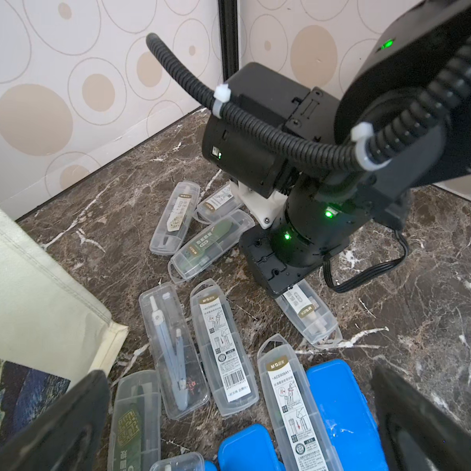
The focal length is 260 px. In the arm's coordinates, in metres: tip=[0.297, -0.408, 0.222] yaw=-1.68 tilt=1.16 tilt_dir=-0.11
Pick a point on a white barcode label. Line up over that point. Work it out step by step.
White barcode label: at (236, 385)
Going straight down, the gripper lands at: (244, 435)
Gap right in the picture ≈ -0.007 m
Gap up in the picture ≈ 0.038 m
Picture right, in the arm's axes = (cos(yaw), sin(yaw)) = (cos(-1.68), sin(-1.68)) = (-0.109, -0.994)
Picture up, in the arm's axes = (-sin(yaw), cos(yaw)) = (0.994, -0.109)
Move = gap right * picture right + gap up * picture up = -0.007 * (-0.109, -0.994) + 0.038 * (0.994, -0.109) = (0.039, 0.003) m
Target = tip + move = (0.297, -0.408) + (0.039, 0.003) = (0.336, -0.405) m
Length of the move = sqrt(0.039^2 + 0.003^2) = 0.039 m
Lined up to begin with (within 0.02 m)? 0.039 >= 0.02, so no
